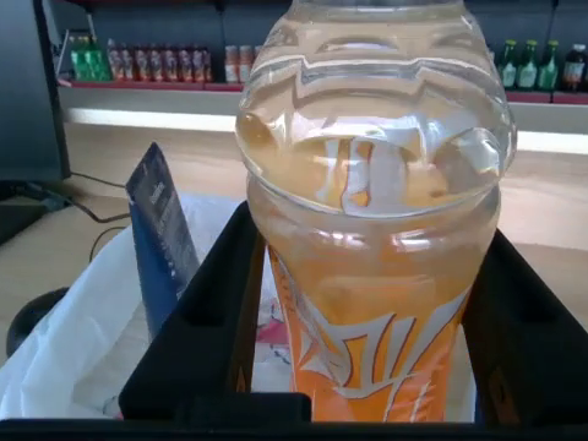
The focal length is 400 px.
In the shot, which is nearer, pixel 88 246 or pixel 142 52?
pixel 88 246

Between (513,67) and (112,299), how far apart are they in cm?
173.0

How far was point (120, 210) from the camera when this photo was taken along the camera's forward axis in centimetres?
62.9

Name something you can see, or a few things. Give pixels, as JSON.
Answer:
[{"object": "bottle", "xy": [371, 245]}]

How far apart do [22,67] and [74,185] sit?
265 millimetres

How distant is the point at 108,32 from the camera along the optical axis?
6.189ft

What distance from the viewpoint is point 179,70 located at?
1.793 metres

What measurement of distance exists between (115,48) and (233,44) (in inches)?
19.28

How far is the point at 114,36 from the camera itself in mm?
1884

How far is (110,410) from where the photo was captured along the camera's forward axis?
303 millimetres

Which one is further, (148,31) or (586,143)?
(148,31)

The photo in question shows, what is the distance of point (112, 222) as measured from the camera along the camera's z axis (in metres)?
0.603

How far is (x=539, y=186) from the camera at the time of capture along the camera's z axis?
44.2cm

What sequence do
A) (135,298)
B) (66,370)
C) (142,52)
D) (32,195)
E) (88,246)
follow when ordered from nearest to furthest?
(66,370)
(135,298)
(88,246)
(32,195)
(142,52)

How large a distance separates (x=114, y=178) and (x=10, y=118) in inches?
7.71

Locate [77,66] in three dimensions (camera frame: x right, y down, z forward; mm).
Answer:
(-882, -631, 1714)

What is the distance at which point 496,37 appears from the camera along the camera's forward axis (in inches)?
60.47

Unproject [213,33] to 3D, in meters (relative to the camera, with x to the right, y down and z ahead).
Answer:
(-0.358, -0.840, 1.833)
